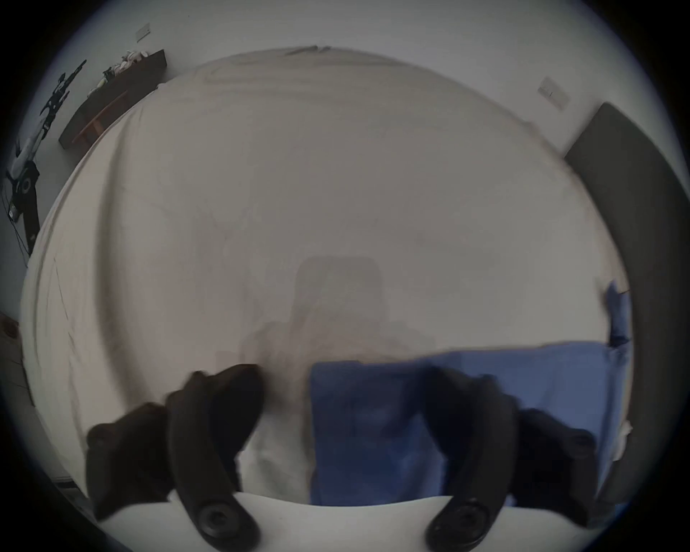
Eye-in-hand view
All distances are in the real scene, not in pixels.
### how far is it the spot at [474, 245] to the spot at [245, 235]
15.7 cm

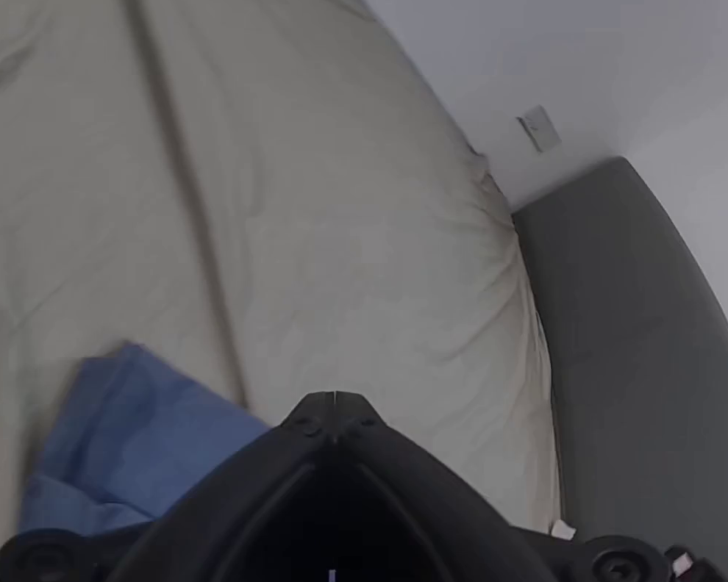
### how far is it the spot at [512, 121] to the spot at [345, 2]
73.4 cm

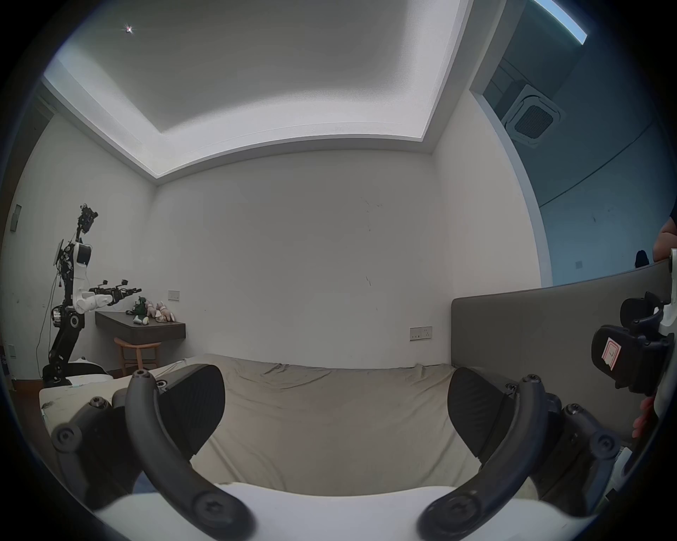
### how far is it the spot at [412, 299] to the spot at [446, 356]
55.1 cm

